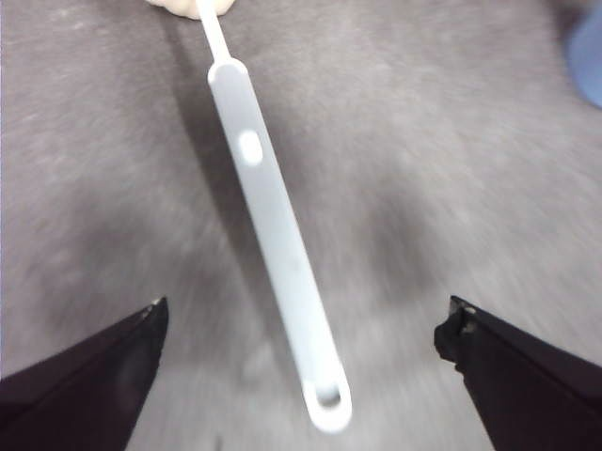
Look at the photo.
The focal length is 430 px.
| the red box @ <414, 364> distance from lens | Red box not found. |
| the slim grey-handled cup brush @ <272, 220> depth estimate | 19.4 centimeters. |
